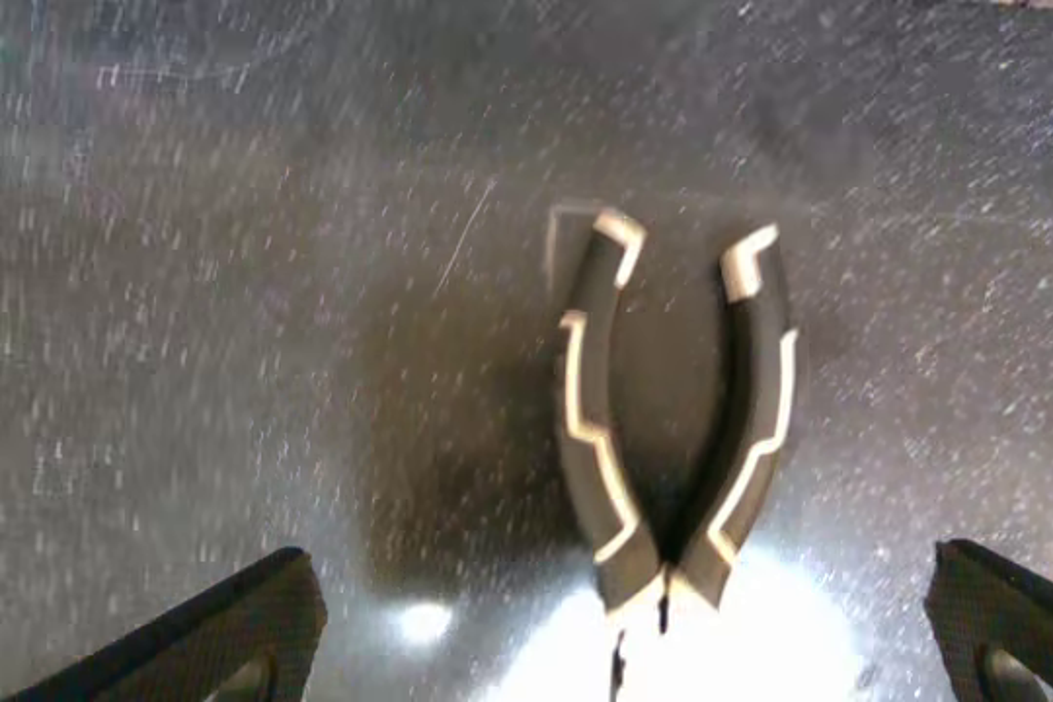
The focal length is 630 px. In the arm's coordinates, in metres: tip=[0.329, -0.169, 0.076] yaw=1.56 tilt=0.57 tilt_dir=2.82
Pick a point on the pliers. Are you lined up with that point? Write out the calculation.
Pliers: pixel (656, 593)
Spot straight below the gripper: (585, 523)
Offset right in the picture ≈ 0.016 m
Offset up in the picture ≈ -0.017 m
Picture right, in the arm's axes = (cos(yaw), sin(yaw)) = (cos(1.56), sin(1.56)) = (0.011, 1.000)
Picture up, in the arm's axes = (-sin(yaw), cos(yaw)) = (-1.000, 0.011)
Move = offset right × picture right + offset up × picture up = 0.016 × (0.011, 1.000) + (-0.017) × (-1.000, 0.011) = (0.017, 0.016) m
New position = tip + move = (0.329, -0.169) + (0.017, 0.016) = (0.346, -0.153) m
Length of the move = √(0.017² + 0.016²) = 0.023 m
Lined up (within 0.02 m)? 0.023 ≥ 0.02, so no
